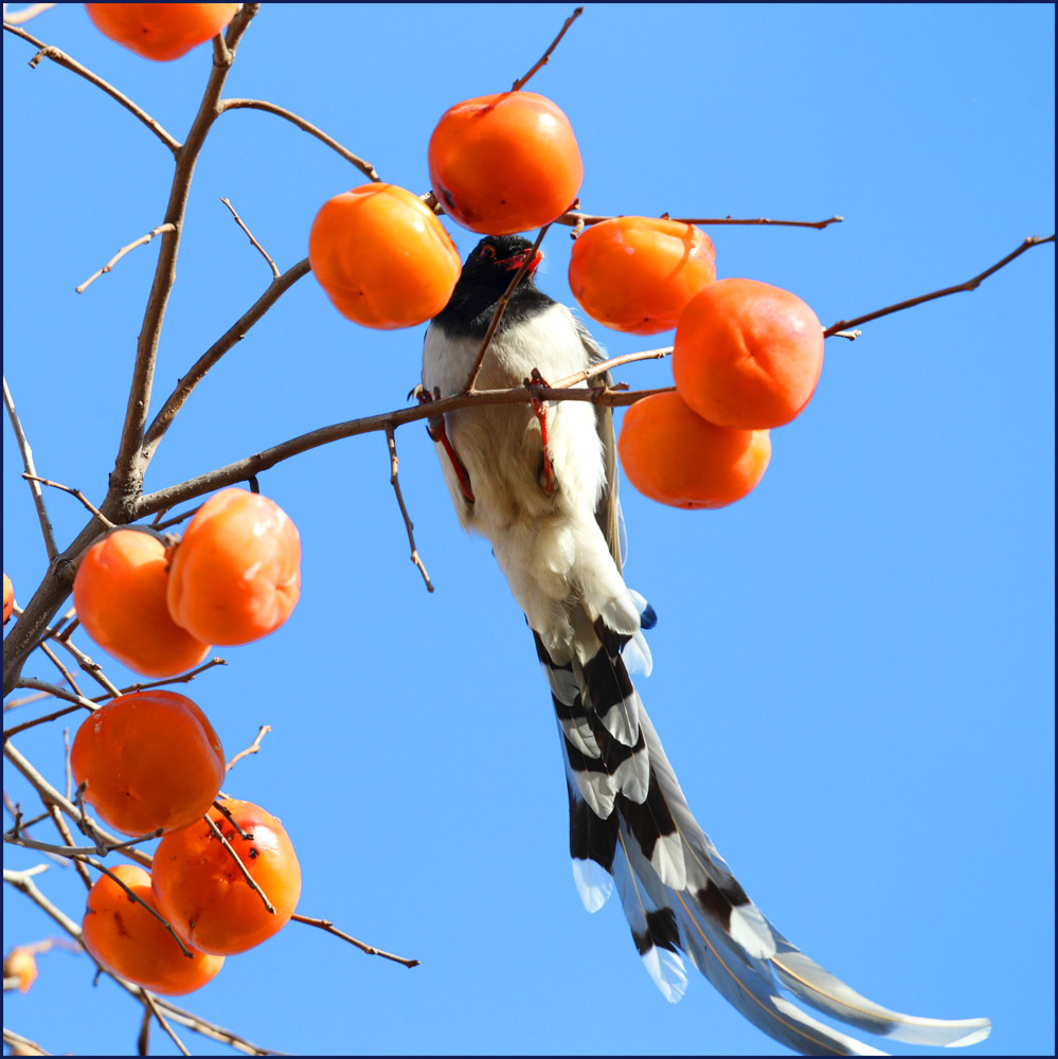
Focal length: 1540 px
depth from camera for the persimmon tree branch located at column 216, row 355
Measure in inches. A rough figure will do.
33 in.
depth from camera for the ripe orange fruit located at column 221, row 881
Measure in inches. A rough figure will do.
31 in.
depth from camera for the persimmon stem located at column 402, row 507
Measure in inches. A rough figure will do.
31 in.
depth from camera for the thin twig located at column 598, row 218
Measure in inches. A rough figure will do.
33 in.
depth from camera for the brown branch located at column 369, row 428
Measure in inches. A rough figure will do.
30 in.
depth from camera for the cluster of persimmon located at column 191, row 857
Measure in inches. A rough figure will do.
32 in.
